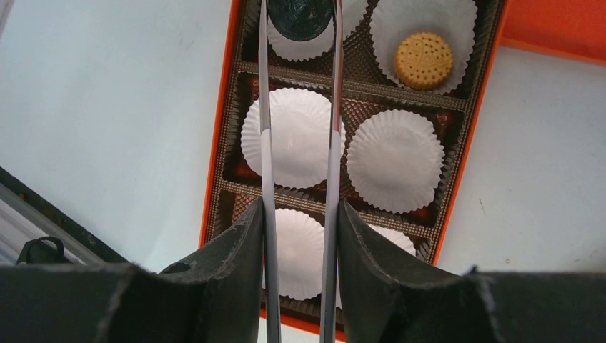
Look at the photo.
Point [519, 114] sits 0.266 m from the camera.
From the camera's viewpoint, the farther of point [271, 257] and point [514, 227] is point [514, 227].
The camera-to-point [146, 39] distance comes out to 0.314 m.
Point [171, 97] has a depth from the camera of 0.319 m.
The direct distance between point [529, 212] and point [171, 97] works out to 0.363 m.
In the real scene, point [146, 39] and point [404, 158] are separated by 0.285 m, point to point.
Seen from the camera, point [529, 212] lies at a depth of 0.276 m.
